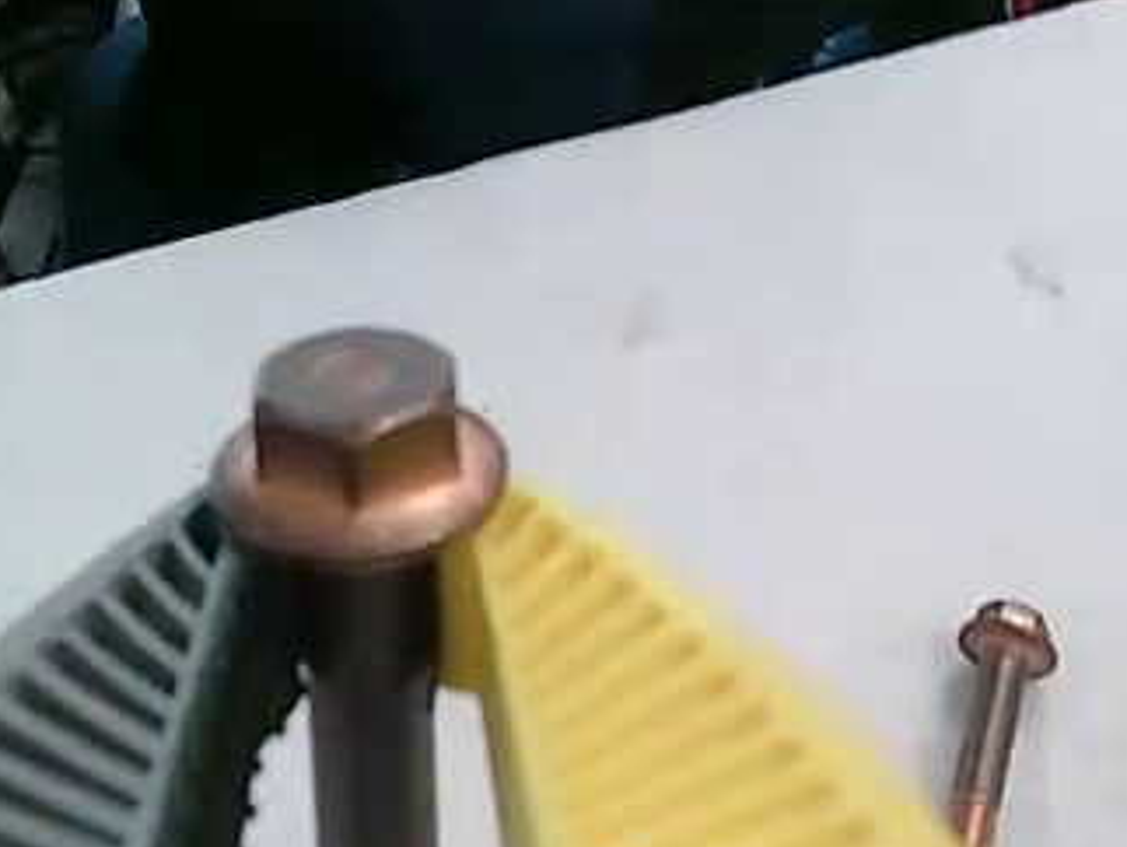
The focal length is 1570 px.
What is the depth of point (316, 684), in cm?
12.5
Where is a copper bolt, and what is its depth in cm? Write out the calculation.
Pixel: (1006, 642)
Opposite edges: (999, 814), (1008, 601)
Size in pixels = √((1008 - 999)² + (814 - 601)²) = 213 px
True size ≈ 4.7 cm
Depth = focal length · true size / size in pixels = 1570 · 4.7 / 213 = 34.6 cm
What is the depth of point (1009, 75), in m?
0.564
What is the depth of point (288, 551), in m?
0.115
